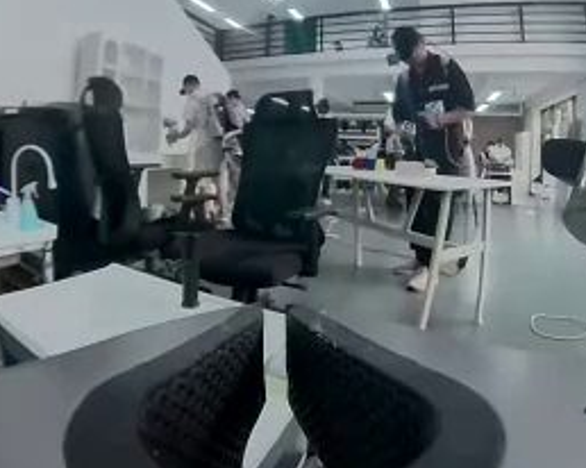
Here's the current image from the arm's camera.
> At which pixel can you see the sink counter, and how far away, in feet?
[96, 312], 2.5 ft
